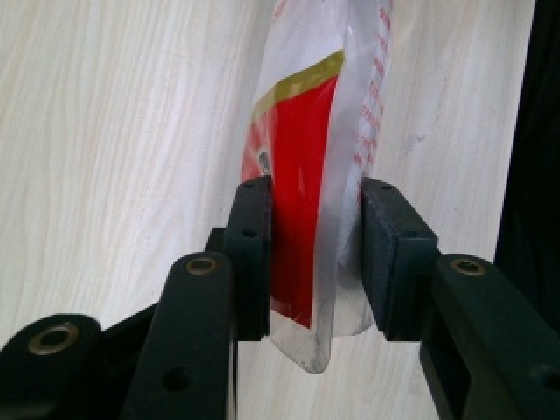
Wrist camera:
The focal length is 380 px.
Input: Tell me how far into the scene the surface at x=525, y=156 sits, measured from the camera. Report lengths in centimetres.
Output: Around 37cm.
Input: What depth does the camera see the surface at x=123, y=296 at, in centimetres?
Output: Around 30cm.
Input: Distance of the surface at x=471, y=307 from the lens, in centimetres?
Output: Around 6cm.
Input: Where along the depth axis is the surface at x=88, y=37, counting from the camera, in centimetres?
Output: Around 33cm.
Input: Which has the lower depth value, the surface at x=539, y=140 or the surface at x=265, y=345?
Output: The surface at x=265, y=345.
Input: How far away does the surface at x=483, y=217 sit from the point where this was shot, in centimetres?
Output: Around 27cm.
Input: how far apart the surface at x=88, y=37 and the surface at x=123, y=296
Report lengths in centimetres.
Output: Around 22cm.
